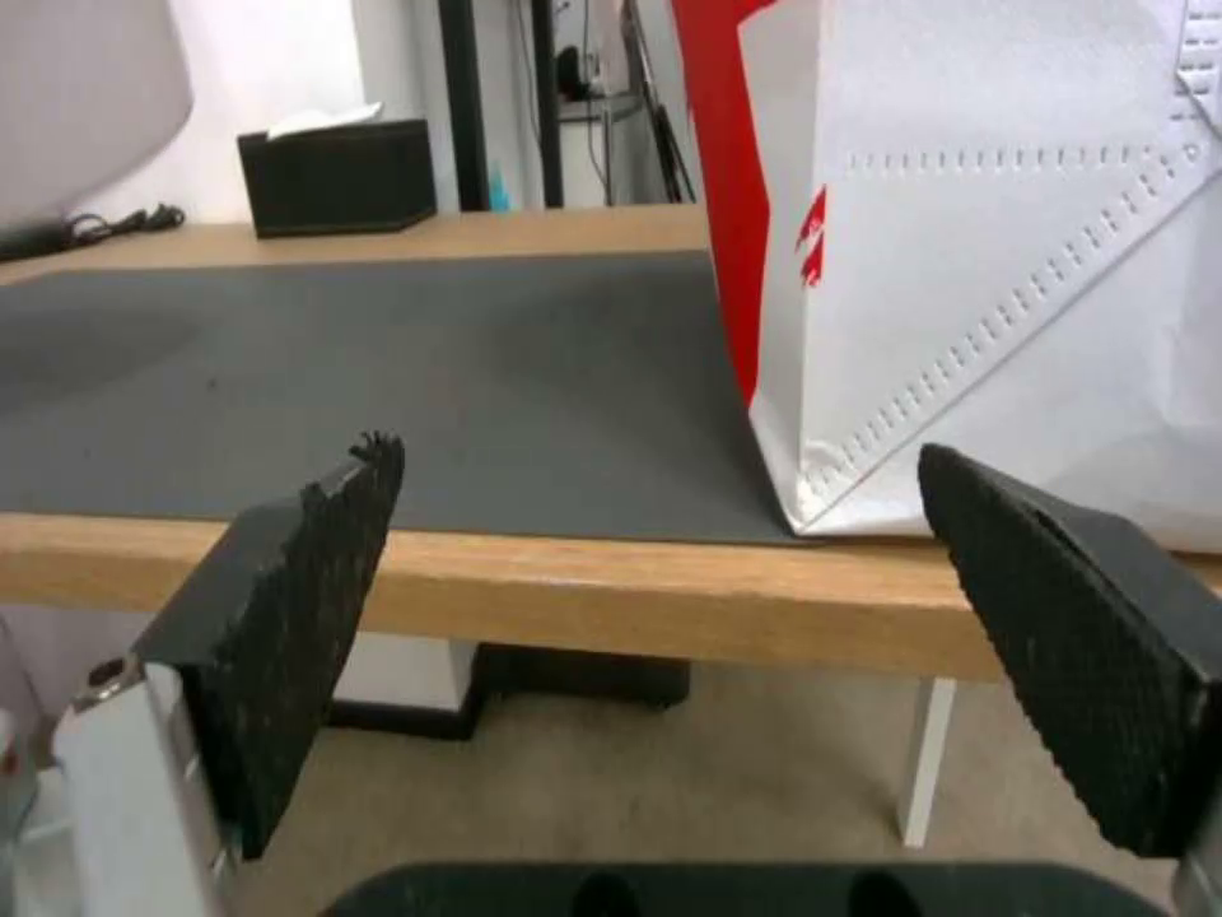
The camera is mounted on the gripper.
Question: Estimate the physical length of the black tissue box from the picture. Use m. Roughly is fine. Format: JSON
Answer: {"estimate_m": 0.23}

